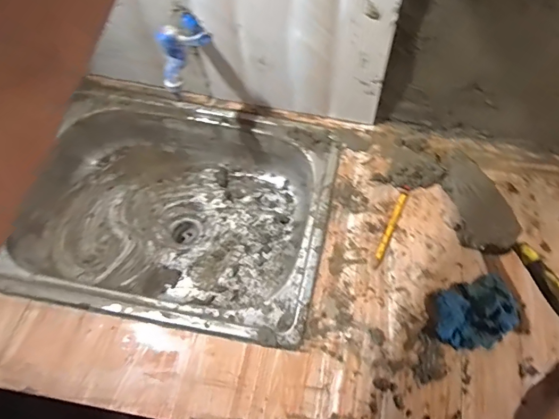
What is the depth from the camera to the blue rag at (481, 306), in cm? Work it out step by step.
Edge pixels: (431, 311), (520, 311)
Physical span parallel to the image plane: about 12.7 cm
Apparent span = 520 - 431 = 89 px
Focal length: about 420 px
Distance from the camera = focal length * physical span / apparent span = 420 * 12.7 / 89 = 59.9 cm
